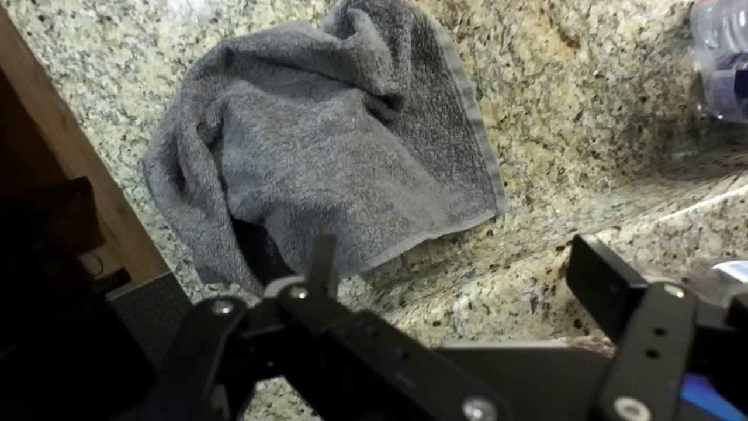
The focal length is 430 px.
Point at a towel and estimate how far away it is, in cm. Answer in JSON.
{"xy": [350, 158], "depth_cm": 34.0}
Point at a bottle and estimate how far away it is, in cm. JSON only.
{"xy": [724, 277], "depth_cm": 33.0}
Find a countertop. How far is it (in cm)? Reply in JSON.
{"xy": [502, 301], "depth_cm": 38.1}
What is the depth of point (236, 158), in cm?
36.4
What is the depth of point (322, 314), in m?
0.10
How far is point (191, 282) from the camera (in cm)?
51.9
